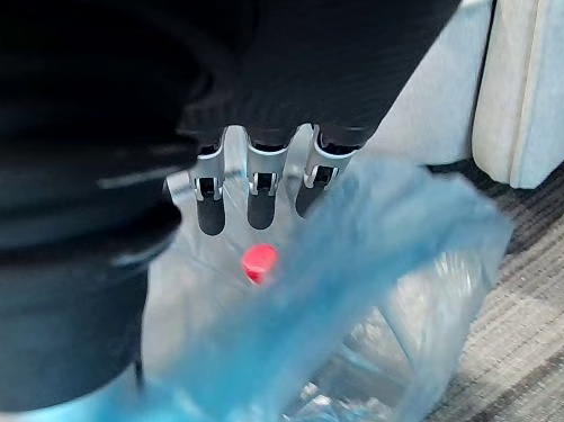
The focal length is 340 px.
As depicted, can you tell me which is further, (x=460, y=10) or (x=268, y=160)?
(x=460, y=10)

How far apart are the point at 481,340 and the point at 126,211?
1.308 ft

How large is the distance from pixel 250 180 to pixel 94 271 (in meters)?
0.116

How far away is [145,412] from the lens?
0.092 metres

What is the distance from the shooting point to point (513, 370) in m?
0.334

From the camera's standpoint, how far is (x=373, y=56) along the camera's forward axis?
0.068 metres

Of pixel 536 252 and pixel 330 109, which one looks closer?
pixel 330 109

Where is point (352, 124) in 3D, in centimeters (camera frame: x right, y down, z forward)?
(1.8, -2.2, 9.3)

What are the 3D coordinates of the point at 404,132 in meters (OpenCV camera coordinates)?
(0.117, -0.075, 0.351)

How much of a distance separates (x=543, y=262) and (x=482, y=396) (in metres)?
0.170

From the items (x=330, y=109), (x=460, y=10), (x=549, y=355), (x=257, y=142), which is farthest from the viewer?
(x=549, y=355)

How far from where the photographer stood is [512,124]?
0.300 m

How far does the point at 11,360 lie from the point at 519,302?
1.449 ft

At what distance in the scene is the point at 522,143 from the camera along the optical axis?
1.061ft

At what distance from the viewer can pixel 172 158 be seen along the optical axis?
61 mm

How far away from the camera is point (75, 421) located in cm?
7.3

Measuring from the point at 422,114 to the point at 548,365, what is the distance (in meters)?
0.261

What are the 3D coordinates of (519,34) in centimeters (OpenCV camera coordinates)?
(15.8, -11.8, 25.5)

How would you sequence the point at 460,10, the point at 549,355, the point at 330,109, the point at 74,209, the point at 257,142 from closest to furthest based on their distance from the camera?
the point at 74,209 → the point at 330,109 → the point at 257,142 → the point at 460,10 → the point at 549,355

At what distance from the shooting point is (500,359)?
1.124 ft

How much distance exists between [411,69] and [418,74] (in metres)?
0.250

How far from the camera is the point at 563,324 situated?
352mm

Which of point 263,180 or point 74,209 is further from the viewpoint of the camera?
point 263,180
